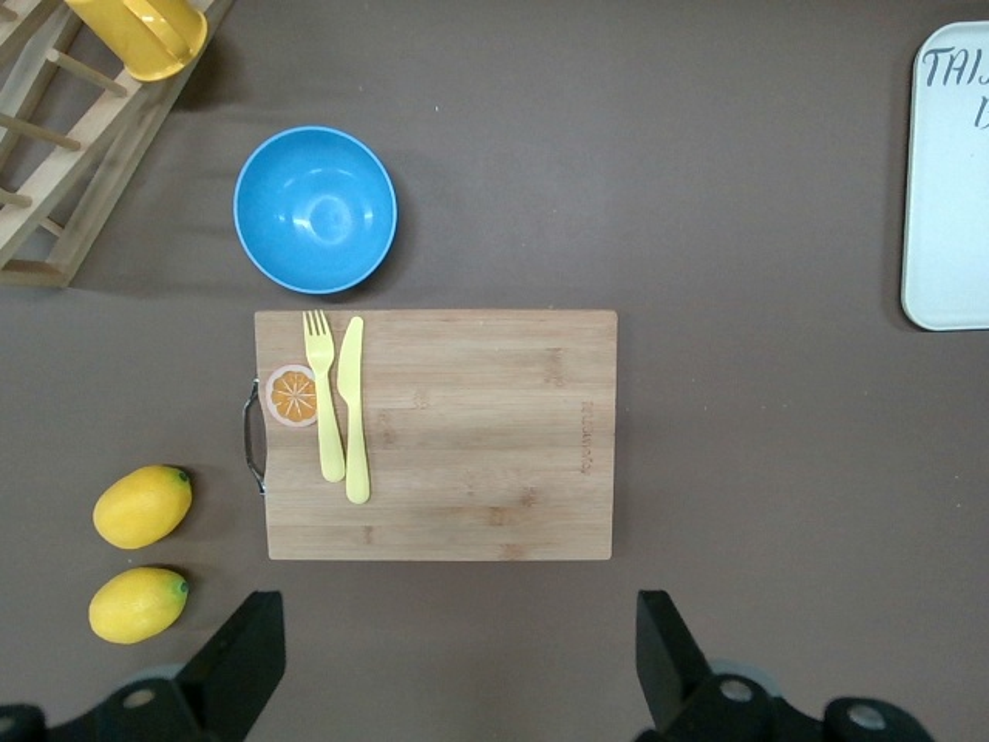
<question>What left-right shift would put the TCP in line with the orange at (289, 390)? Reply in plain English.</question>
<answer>The lateral offset of the orange at (289, 390) from the gripper fingertips is 18.3 cm to the left.</answer>
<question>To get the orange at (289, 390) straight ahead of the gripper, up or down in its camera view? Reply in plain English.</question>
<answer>Seen from the hand camera, aiming at the orange at (289, 390) calls for a shift up.</answer>
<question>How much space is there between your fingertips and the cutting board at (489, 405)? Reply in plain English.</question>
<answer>The separation between the fingertips and the cutting board at (489, 405) measures 39.2 cm.</answer>
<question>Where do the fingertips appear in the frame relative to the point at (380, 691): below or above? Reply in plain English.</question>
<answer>In the frame, the fingertips are above the point at (380, 691).</answer>
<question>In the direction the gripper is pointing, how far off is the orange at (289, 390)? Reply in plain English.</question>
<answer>The orange at (289, 390) lies ahead of the gripper tips, along the gripper axis, by 38.8 cm.</answer>
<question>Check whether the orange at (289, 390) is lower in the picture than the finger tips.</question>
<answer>No.</answer>
